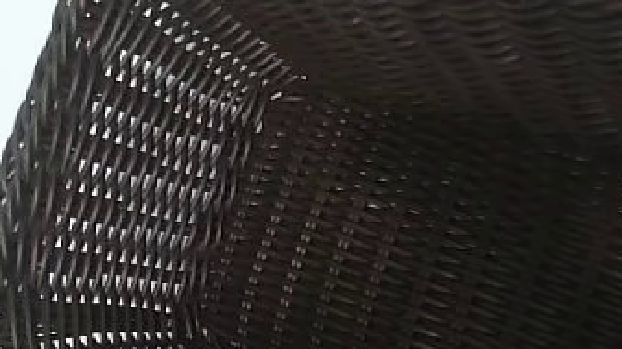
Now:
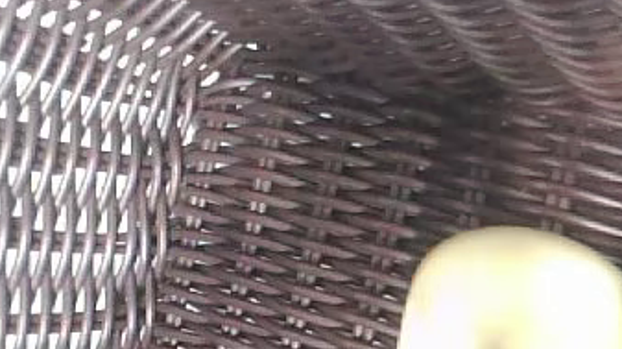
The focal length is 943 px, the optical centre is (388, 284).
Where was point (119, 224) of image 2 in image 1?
[209, 173]
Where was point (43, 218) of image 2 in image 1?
[168, 160]
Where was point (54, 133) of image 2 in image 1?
[182, 112]
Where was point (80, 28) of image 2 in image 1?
[207, 53]
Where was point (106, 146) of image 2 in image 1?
[209, 125]
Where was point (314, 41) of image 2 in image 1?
[337, 73]
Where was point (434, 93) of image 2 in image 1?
[404, 112]
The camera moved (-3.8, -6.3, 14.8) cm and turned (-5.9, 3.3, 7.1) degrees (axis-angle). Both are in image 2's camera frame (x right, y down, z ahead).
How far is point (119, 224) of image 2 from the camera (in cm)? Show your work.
Match in image 1: (209, 173)
Lens distortion: small
Without the rotation = (209, 173) rotated by (5.9, -3.3, -7.1) degrees = (130, 98)
Disparity in y = 98 − 224 = -126 px
Pixels from centre = 98 − 284 = -186 px
Depth = (focal length × move down − pixels from centre × move ahead) ÷ disparity = (943 × (-6.3) − (-186) × 14.8) ÷ (-126) = (-5940.9 − (-2752.8)) ÷ (-126) = -3188.1 ÷ (-126) = 25.3 cm
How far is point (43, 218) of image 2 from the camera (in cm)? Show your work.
Match in image 1: (168, 160)
Lens distortion: small
Without the rotation = (168, 160) rotated by (5.9, -3.3, -7.1) degrees = (85, 90)
Disparity in y = 90 − 218 = -128 px
Pixels from centre = 90 − 284 = -194 px
Depth = (focal length × move down − pixels from centre × move ahead) ÷ disparity = (943 × (-6.3) − (-194) × 14.8) ÷ (-128) = (-5940.9 − (-2871.2)) ÷ (-128) = -3069.7 ÷ (-128) = 24.0 cm
